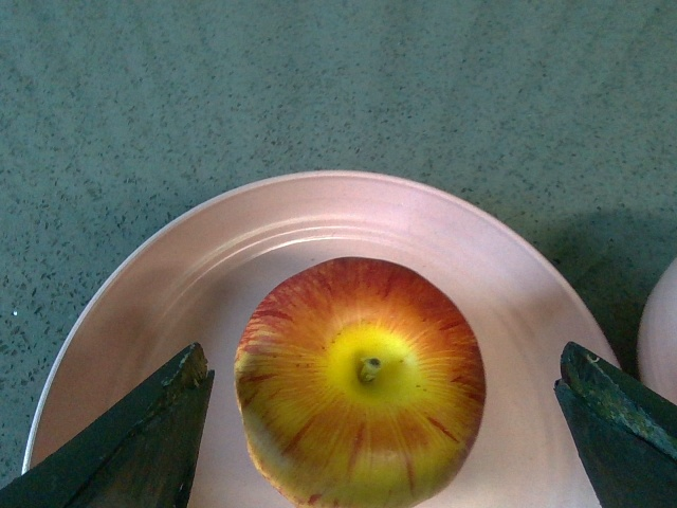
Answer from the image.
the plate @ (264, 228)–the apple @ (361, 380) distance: 0.09 metres
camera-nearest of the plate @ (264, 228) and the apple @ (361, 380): the apple
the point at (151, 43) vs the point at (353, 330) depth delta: 0.15 metres
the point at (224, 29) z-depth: 0.27 metres
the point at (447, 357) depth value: 0.10 metres
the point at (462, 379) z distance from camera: 0.10 metres
